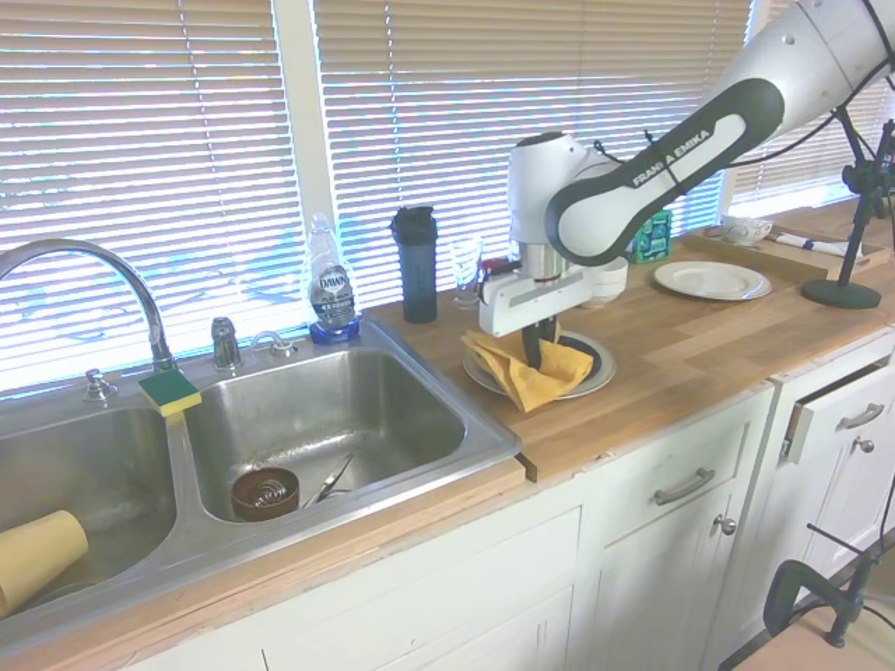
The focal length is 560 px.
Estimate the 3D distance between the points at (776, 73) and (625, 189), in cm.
16.9
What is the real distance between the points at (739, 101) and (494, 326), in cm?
38.4
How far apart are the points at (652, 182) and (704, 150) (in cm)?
5.6
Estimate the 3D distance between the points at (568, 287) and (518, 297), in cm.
9.5
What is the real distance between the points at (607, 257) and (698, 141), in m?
0.148
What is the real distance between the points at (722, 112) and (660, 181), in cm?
8.2
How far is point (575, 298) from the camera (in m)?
0.845
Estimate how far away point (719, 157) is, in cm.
55.6
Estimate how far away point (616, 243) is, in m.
0.618
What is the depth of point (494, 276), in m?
0.756
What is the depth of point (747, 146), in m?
0.548
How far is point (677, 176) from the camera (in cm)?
57.4
